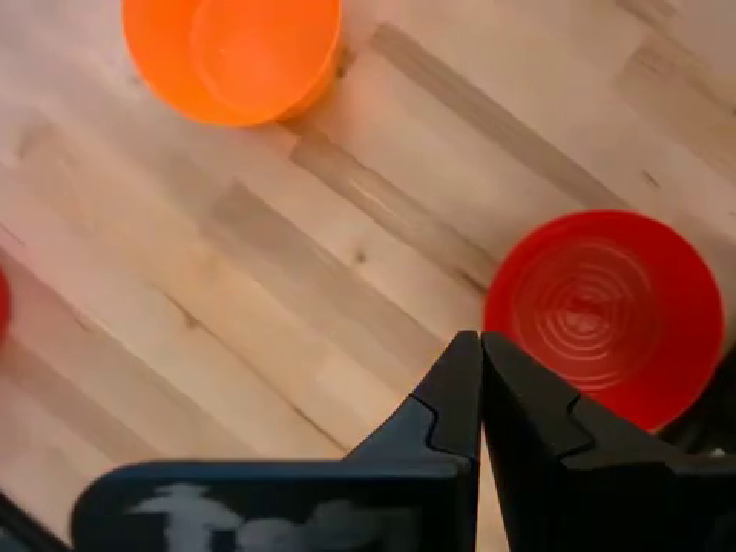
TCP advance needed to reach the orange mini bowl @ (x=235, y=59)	234 millimetres
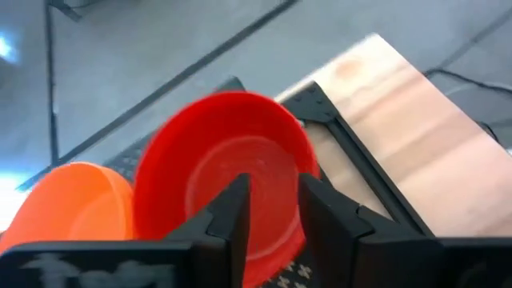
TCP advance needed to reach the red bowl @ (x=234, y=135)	96 millimetres
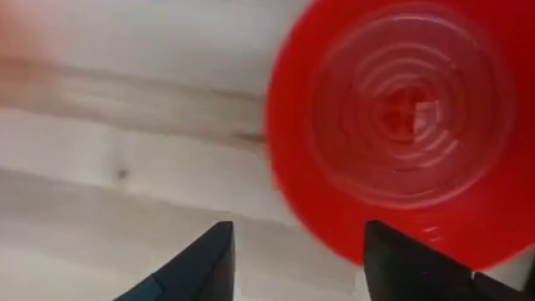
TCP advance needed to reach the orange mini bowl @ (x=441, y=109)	85 millimetres
